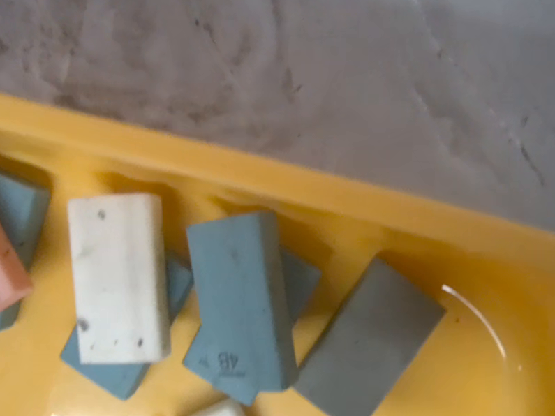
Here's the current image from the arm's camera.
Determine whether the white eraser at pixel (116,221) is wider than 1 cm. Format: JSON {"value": true}
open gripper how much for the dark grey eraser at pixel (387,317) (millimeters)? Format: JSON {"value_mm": 25}
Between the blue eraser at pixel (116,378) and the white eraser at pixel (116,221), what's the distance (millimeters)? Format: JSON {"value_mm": 45}
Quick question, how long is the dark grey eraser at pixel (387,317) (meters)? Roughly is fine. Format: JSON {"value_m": 0.04}
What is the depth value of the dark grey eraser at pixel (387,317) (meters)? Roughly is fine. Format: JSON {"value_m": 0.13}
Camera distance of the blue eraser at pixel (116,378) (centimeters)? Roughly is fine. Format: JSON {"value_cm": 14}
